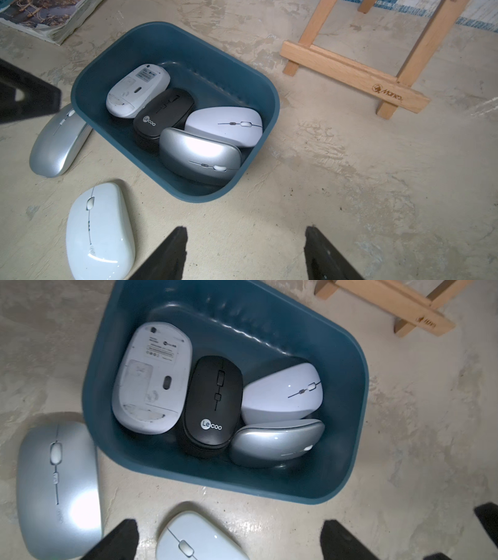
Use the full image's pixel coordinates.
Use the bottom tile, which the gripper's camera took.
Question: Move the end effector until it points at the pale mouse near (282, 393) — how far in each direction, sideways and vertical? Round it.
Answer: 5 cm right, then 0 cm up

Question: The upside-down white mouse near (151, 376) sideways from the fingers: how far? Round it.
Answer: 7 cm left

Question: Distance between end-effector fingertips and the shiny grey mouse near (276, 440)? Round it.
Answer: 13 cm

Question: Which vertical adjustment, up or down in the camera picture, aims the jaws straight at the upside-down white mouse near (151, 376)?
Answer: up

Question: Left or right of the claw is the black mouse near (214, 399)?
Answer: left

Question: Is the silver mouse near (55, 488) positioned less than 20 cm from the arm's fingertips?
Answer: yep

Question: Is the pale mouse near (282, 393) beyond where the jaws end up after a 9 cm advance along their pointing direction?
Answer: yep

Question: How far away along the pointing direction is the black mouse near (214, 399) from the gripper fingertips? Round it.
Answer: 12 cm

